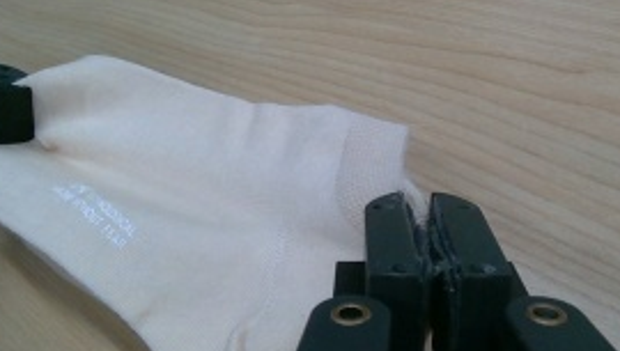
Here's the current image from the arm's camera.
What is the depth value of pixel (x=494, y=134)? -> 174 mm
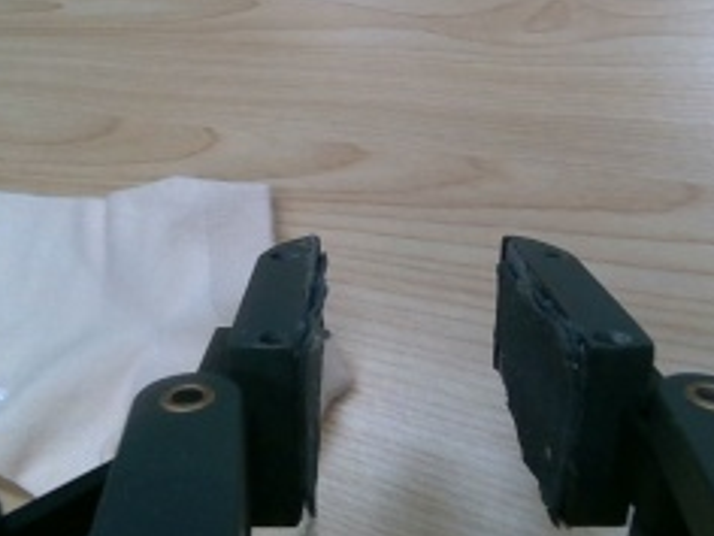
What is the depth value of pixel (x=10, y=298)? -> 187 mm
